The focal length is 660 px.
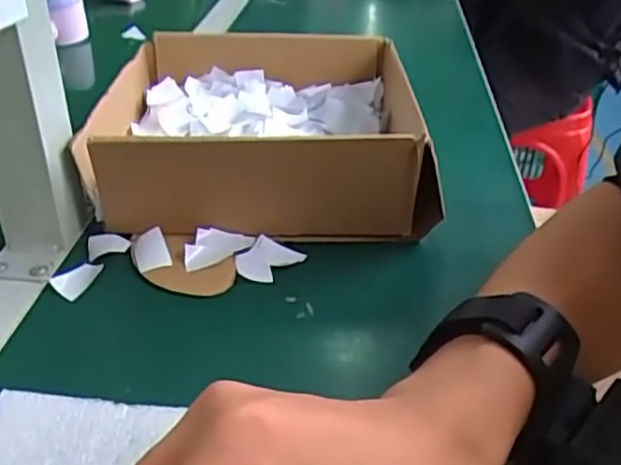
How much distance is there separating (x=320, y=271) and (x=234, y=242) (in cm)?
5.9

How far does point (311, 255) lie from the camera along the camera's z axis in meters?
0.413

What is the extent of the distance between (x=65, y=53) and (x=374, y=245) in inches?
20.00

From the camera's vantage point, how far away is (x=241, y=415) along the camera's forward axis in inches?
7.15

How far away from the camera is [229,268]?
0.396 metres

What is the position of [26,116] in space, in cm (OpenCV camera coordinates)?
(-15.8, -6.5, 36.3)

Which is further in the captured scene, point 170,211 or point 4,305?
point 170,211

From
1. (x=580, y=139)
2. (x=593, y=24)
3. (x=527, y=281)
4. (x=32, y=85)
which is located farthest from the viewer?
(x=580, y=139)

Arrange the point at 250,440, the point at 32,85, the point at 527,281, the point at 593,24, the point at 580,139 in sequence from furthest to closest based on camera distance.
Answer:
the point at 580,139
the point at 593,24
the point at 32,85
the point at 527,281
the point at 250,440

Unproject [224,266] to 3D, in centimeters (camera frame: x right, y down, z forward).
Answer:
(-5.1, 2.0, 39.6)

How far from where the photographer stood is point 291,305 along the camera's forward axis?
0.378 metres

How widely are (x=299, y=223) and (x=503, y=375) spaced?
19.9 cm

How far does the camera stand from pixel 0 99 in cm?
35.6

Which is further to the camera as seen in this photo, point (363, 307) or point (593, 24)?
point (593, 24)

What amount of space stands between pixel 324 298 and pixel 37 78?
20.2 cm

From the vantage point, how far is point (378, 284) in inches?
15.86

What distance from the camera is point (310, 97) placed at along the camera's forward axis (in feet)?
1.819

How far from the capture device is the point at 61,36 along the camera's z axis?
739 millimetres

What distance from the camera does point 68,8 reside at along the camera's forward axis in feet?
2.359

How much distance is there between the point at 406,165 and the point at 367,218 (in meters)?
0.043

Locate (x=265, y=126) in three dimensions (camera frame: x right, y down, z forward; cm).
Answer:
(-3.4, -7.9, 49.4)

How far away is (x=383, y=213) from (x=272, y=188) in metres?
0.072

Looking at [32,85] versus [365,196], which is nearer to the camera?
[32,85]
